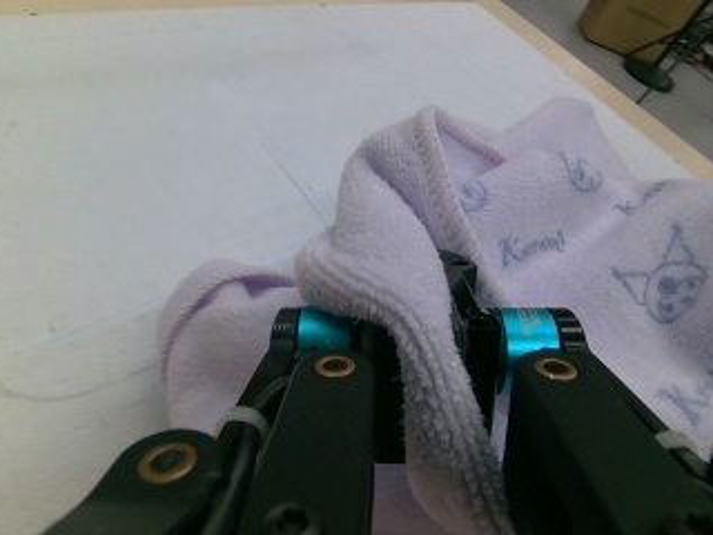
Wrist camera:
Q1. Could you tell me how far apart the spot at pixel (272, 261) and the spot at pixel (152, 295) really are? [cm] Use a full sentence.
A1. The spot at pixel (152, 295) lies at a distance from the spot at pixel (272, 261) of about 5.1 cm.

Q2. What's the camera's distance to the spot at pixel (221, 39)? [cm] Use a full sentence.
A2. In this image, the depth of the spot at pixel (221, 39) is roughly 31.5 cm.

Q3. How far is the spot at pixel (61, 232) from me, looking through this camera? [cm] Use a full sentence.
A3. The distance between the camera and the spot at pixel (61, 232) comes out to 19.5 cm.

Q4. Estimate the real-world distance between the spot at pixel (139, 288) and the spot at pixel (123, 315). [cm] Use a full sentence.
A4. The real-world distance between the spot at pixel (139, 288) and the spot at pixel (123, 315) is approximately 1.3 cm.

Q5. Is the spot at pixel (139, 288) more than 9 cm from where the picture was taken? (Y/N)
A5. Y.

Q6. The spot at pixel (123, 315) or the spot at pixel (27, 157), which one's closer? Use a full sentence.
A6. Weighing the spot at pixel (27, 157) against the spot at pixel (123, 315) for camera distance, the nearer is the spot at pixel (123, 315).

